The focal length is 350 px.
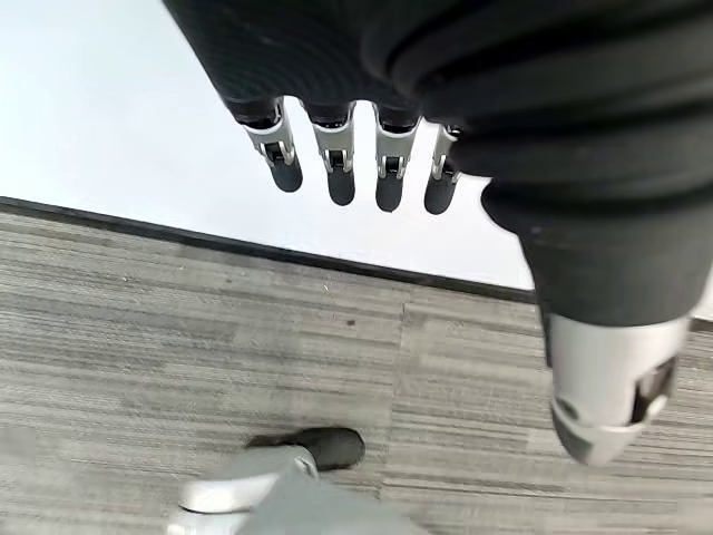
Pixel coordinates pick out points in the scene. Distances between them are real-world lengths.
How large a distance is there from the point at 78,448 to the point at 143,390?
0.111 metres

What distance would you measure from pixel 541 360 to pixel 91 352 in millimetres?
721

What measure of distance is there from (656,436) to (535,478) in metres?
0.258

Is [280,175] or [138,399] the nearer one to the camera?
[280,175]

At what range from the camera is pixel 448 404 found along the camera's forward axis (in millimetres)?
581

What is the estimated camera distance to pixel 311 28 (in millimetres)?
62

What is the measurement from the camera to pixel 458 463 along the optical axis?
0.571 m

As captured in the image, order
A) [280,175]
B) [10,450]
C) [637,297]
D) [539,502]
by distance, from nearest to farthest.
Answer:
[637,297] → [280,175] → [10,450] → [539,502]

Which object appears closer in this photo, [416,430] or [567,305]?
[567,305]

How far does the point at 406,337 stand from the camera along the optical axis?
23.01 inches

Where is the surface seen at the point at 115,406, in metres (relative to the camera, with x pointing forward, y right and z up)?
(0.509, -0.360, -0.175)

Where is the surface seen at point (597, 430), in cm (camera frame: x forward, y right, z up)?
(8.1, 5.4, -3.4)

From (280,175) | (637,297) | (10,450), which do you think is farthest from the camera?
(10,450)

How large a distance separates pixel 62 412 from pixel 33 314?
0.492ft

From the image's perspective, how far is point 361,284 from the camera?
58.5 cm

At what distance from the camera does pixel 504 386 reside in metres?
0.602

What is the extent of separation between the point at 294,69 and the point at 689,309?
89 millimetres

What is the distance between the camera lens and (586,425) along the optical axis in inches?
3.22

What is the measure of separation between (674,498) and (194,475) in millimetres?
827

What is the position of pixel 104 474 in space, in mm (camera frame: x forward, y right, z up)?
(493, -366, -266)

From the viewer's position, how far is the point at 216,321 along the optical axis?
1.795 feet

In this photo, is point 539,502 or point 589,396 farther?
point 539,502

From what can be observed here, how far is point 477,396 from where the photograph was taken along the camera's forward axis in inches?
23.27
